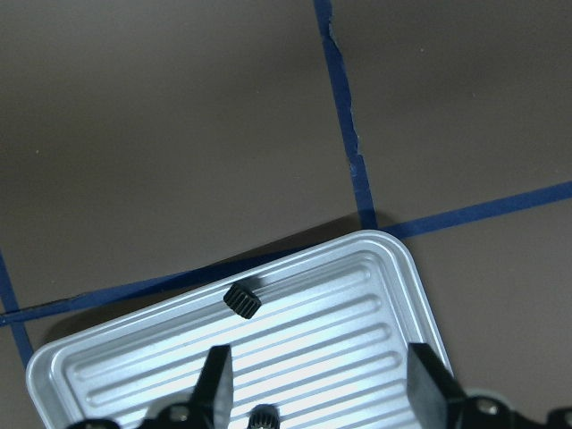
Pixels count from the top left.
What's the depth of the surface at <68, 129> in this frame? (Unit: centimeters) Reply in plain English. The distance from the camera to the surface at <68, 129> is 25.7 centimeters.
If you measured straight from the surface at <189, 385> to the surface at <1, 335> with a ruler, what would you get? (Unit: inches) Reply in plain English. The direct distance between the surface at <189, 385> and the surface at <1, 335> works out to 5.2 inches.
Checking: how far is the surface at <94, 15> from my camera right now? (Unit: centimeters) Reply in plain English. The distance from the camera to the surface at <94, 15> is 24.8 centimeters.
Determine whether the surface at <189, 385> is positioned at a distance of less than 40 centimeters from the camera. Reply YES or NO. YES
